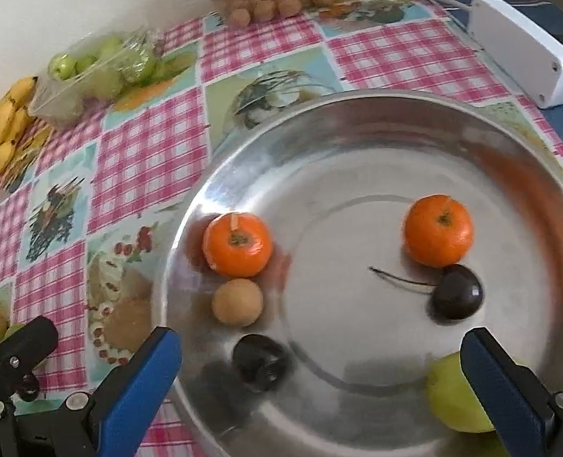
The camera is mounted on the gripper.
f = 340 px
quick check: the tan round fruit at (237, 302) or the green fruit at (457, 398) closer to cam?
The nearer one is the green fruit.
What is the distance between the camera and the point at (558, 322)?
Roughly 4.7in from the viewpoint.
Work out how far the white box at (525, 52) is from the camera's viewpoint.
It's 7.1in away.
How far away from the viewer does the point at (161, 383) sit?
Its depth is about 3.6in.
